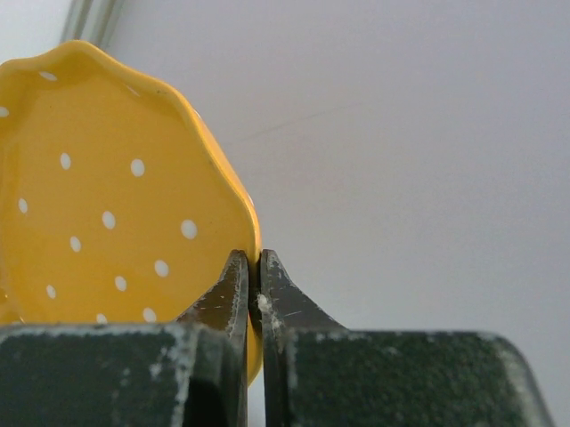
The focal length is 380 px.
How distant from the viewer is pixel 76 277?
210 mm

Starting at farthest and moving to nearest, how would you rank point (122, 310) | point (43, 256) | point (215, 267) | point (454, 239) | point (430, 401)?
1. point (454, 239)
2. point (43, 256)
3. point (122, 310)
4. point (215, 267)
5. point (430, 401)

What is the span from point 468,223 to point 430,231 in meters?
0.031

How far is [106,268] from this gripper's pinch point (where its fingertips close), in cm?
9.8

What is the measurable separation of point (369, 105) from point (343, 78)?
3.1 centimetres

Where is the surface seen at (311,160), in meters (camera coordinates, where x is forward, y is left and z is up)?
(0.361, -0.024, 0.049)

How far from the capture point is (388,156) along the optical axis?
0.339m

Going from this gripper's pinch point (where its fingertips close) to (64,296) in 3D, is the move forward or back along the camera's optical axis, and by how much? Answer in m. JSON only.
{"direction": "forward", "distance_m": 0.067}

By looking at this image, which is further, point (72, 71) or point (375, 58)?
point (375, 58)

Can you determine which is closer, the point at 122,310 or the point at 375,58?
the point at 122,310

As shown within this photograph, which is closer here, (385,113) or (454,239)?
(385,113)

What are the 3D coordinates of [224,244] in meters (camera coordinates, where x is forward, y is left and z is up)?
(0.158, 0.025, -0.013)

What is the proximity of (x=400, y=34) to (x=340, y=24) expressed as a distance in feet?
0.154

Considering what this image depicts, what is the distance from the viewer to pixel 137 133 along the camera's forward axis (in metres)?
0.170

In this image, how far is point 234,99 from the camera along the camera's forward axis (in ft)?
1.180

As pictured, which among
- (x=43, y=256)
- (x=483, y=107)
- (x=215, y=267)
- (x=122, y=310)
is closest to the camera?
(x=215, y=267)

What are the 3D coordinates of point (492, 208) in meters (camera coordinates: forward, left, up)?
(0.330, -0.173, 0.004)

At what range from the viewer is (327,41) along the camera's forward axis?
0.317 m

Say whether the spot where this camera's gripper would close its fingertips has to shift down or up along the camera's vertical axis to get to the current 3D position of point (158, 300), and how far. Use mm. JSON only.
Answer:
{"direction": "down", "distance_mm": 25}

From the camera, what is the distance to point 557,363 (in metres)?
0.365

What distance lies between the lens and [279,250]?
40.9 centimetres

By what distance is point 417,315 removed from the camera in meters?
0.390

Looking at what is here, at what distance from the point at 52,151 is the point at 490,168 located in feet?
1.032

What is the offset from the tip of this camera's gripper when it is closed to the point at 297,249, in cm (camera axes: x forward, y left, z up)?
(25.2, -2.4, -2.0)

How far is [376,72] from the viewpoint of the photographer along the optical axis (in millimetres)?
316

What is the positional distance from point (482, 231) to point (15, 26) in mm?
437

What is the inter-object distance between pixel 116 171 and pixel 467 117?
26.4 cm
